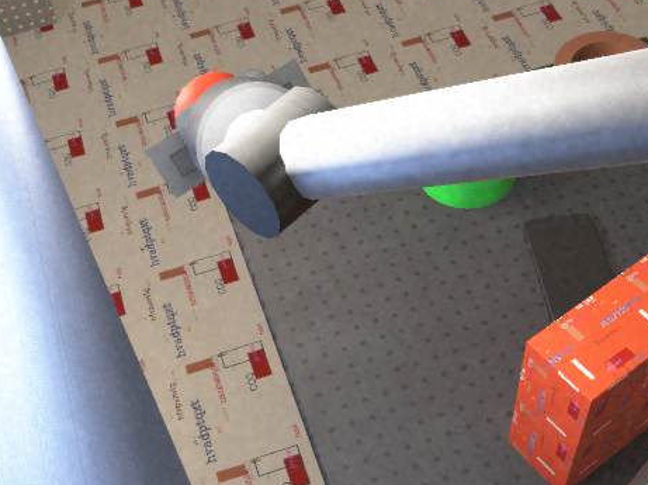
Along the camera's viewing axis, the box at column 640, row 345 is 0.69 metres out.
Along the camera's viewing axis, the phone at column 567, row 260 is 0.93 metres out.
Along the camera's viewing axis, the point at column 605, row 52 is 1.07 metres out.
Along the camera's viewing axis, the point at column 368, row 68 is 2.34 metres out.
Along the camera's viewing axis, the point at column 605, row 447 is 0.78 metres out.
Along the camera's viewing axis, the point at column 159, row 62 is 2.41 metres out.
